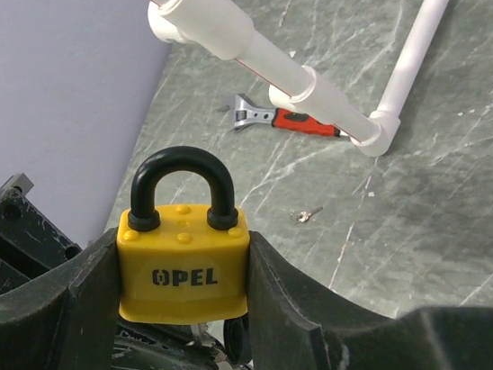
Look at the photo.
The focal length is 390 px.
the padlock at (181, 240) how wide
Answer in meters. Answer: about 0.04 meters
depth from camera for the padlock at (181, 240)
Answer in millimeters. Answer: about 126 millimeters
